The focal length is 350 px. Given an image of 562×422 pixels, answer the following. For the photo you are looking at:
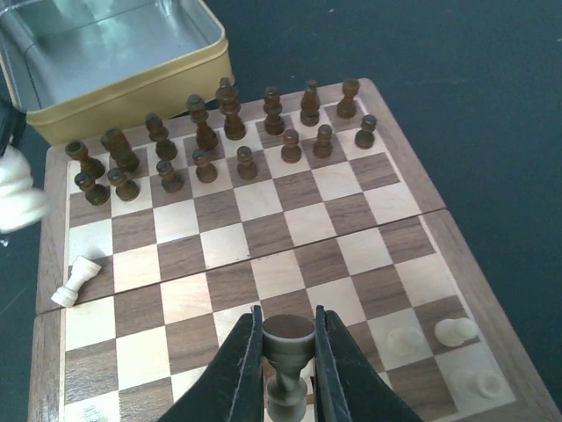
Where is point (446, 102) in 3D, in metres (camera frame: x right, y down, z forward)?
(0.163, -0.105, 0.328)

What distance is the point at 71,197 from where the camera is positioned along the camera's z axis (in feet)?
0.855

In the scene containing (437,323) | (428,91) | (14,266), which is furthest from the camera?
(428,91)

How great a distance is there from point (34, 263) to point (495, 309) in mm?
328

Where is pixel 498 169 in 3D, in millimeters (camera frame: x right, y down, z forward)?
(189, -37, 291)

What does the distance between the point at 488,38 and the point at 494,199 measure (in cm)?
21.1

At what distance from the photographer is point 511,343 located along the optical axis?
20.3 centimetres

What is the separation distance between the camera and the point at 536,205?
27.3cm

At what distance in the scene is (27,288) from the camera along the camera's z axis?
25.3 cm

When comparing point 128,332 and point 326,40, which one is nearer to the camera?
point 128,332

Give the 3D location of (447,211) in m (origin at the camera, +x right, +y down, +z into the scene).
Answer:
(0.122, 0.000, 0.245)

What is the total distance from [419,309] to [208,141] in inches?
7.61

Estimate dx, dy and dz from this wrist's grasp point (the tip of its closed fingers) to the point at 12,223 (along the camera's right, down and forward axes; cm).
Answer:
(-8.8, -2.9, 1.4)

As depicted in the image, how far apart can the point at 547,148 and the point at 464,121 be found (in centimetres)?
7.2

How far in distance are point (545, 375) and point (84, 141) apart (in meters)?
0.378

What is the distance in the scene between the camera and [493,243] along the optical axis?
25.9 cm

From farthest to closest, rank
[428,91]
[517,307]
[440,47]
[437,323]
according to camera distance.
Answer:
[440,47]
[428,91]
[517,307]
[437,323]

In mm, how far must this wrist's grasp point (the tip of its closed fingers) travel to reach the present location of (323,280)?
132

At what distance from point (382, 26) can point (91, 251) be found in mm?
373

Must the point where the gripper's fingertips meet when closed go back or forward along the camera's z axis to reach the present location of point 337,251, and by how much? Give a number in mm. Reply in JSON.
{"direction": "forward", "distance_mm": 138}

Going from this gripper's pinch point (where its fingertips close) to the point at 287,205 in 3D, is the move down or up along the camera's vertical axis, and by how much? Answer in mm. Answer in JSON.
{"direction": "up", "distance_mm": 38}

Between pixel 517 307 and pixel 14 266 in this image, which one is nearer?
pixel 517 307

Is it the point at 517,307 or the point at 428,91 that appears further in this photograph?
the point at 428,91

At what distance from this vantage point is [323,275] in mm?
226

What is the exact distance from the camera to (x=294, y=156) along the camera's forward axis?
0.865 feet

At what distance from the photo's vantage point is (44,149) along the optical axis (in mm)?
315

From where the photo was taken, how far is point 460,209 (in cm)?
27.3
